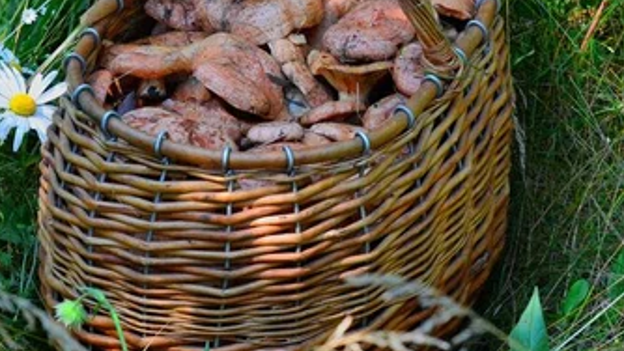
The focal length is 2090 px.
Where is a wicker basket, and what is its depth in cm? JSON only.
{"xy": [275, 215], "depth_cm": 120.4}
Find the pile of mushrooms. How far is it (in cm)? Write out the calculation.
Location: (277, 51)
Edges: (94, 88), (471, 10)
Apparent span = sqrt((471 - 94)**2 + (88 - 10)**2) = 385 px
Actual span ~ 24.3 cm
Depth = focal length * actual span / apparent span = 2090 * 24.3 / 385 = 131.9 cm
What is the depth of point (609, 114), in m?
1.39
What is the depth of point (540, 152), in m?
1.42
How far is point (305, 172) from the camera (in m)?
1.20
